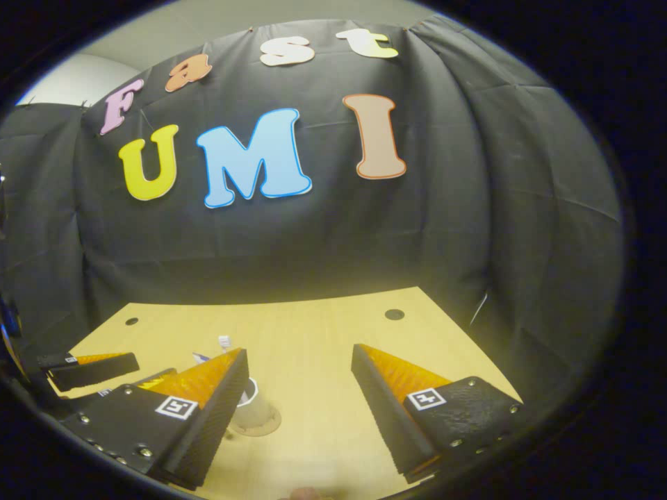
What's the camera depth reading for the cup at <254, 408>?
A. 12.8 cm
B. 21.3 cm
C. 7.7 cm
D. 4.7 cm
B
distance from camera to pixel <188, 390>?
A. 7.1 cm
B. 4.6 cm
C. 16.7 cm
D. 10.9 cm
A
Work out how far pixel <460, 366> is from the camera's viewpoint.
A. 15.3 cm
B. 69.9 cm
C. 149.7 cm
D. 32.7 cm
D
How far back from the lens is pixel <278, 205>?
A. 31.5 cm
B. 118.4 cm
C. 61.0 cm
D. 229.7 cm
C
Depth to pixel <146, 287>, please.
A. 274.9 cm
B. 570.9 cm
C. 63.7 cm
D. 132.3 cm
C
How far away from the viewer does pixel <217, 312> sit?
A. 122.1 cm
B. 255.6 cm
C. 58.3 cm
C
Less than 100 cm between the lens and pixel <431, 235>?
A. Yes
B. No
A
Can you tell how far pixel <288, 260> is from the camera?
A. 65.4 cm
B. 128.5 cm
A
